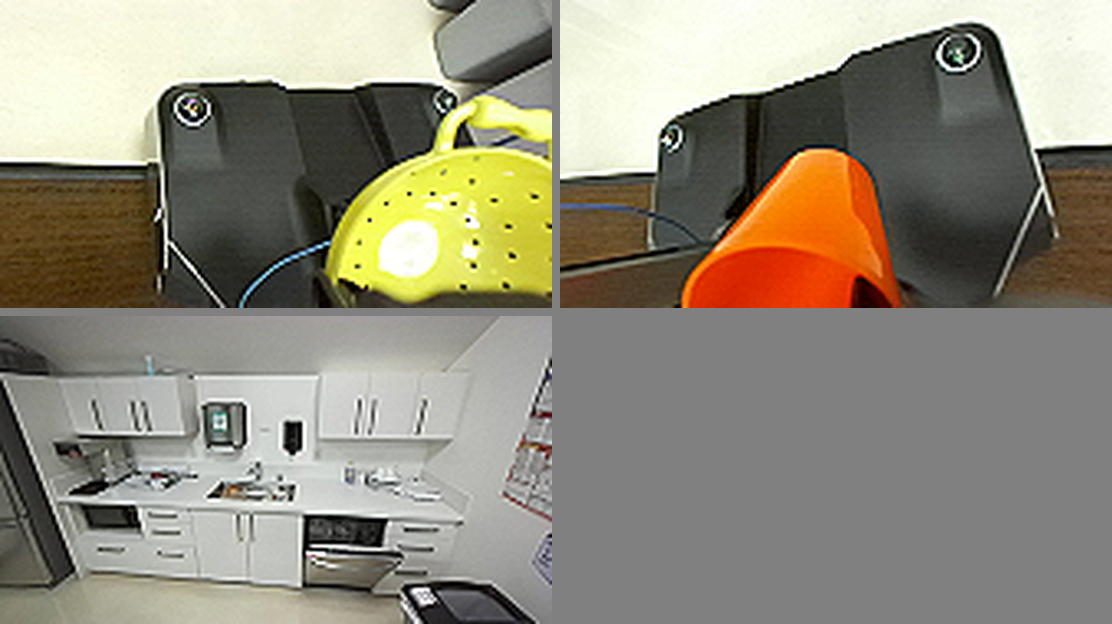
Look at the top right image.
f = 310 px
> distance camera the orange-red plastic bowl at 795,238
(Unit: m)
Roughly 0.091 meters.
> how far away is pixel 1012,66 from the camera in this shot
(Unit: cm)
48.1 centimeters from the camera.
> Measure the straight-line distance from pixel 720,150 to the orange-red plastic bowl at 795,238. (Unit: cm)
I get 50.4 centimeters.
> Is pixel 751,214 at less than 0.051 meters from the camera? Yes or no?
No.
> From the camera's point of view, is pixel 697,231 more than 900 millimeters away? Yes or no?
No.
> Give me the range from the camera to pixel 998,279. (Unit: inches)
Depth: 13.3 inches.
